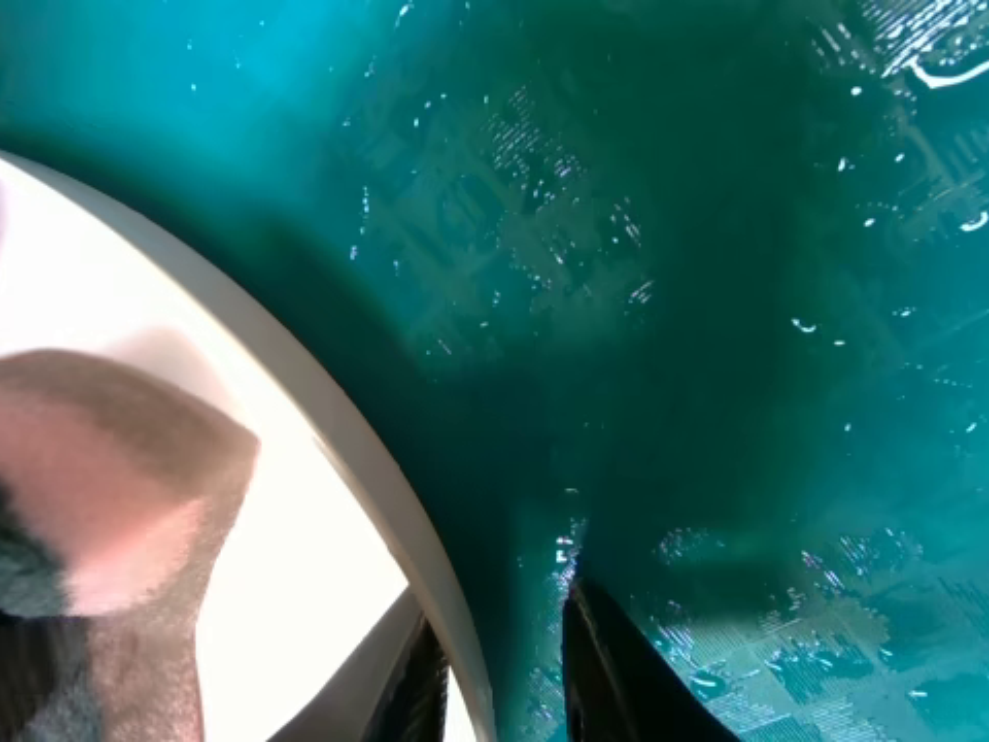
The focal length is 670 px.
How far is the tray @ <295, 567> from my fingertips? Report lengths in metres. Just the number. If it isn't there, say "missing". -> 0.034
